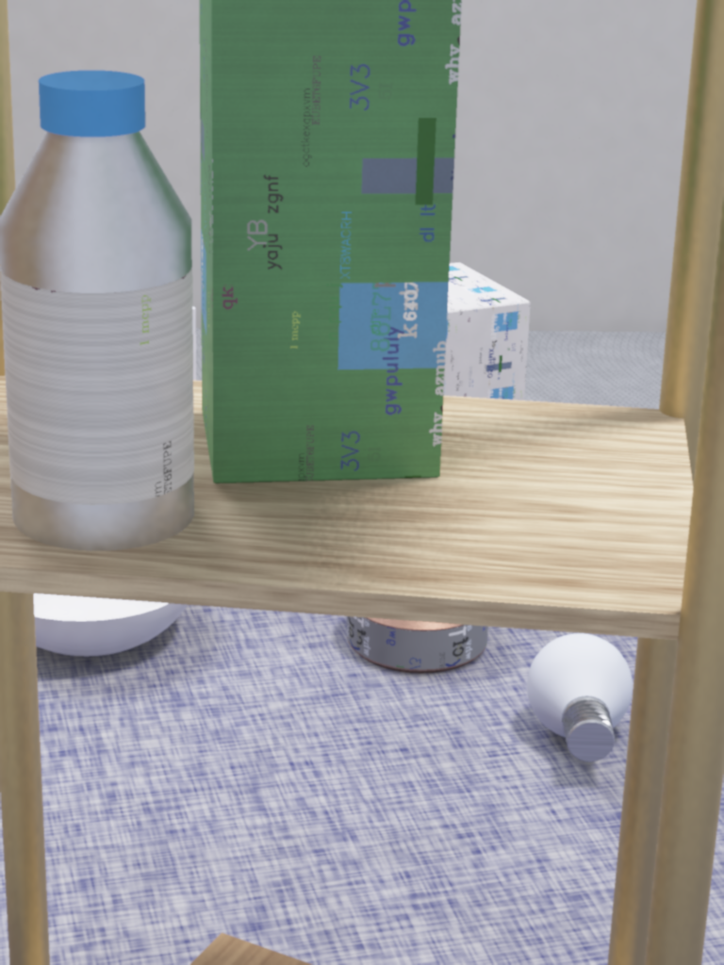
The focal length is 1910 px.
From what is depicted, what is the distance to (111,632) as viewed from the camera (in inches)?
43.03

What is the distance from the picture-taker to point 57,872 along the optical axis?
3.044 feet

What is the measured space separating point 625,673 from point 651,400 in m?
3.07

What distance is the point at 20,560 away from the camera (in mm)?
562

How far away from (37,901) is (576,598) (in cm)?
35.0

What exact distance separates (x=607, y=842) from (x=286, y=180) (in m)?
0.49

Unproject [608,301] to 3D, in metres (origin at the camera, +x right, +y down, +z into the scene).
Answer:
(0.575, -0.424, 4.463)

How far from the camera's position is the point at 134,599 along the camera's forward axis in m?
0.56

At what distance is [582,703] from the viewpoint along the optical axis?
3.329ft

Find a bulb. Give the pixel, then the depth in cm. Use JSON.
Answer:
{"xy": [581, 693], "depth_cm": 101.9}

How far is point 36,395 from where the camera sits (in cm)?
55.5

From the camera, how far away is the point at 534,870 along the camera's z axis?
3.084 feet

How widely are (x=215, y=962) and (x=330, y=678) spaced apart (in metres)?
0.36

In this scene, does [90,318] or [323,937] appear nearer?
[90,318]

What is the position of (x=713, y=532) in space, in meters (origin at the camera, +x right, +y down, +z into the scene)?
(0.096, 0.014, 0.521)

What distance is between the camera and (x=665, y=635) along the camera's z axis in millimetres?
544

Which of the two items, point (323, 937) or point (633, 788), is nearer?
point (633, 788)
